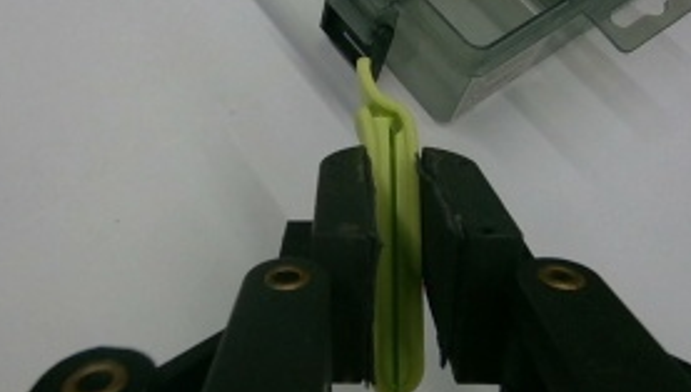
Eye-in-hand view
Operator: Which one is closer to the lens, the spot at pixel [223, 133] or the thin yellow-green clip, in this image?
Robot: the thin yellow-green clip
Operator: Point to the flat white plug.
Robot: flat white plug not visible
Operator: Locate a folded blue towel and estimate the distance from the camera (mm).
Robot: not visible
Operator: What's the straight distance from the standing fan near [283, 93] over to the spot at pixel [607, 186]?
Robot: no standing fan in this image
